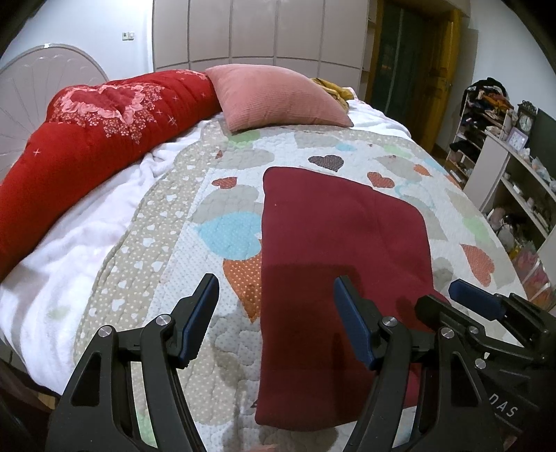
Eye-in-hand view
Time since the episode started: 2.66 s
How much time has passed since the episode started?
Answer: 2.66 s have passed since the episode started.
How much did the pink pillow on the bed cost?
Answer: Can't tell from the photo.
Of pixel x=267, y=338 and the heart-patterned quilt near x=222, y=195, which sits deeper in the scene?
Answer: the heart-patterned quilt near x=222, y=195
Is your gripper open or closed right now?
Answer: The gripper is open.
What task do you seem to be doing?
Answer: Folding a garment on a bed.
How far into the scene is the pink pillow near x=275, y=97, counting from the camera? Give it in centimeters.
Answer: 47.8 cm
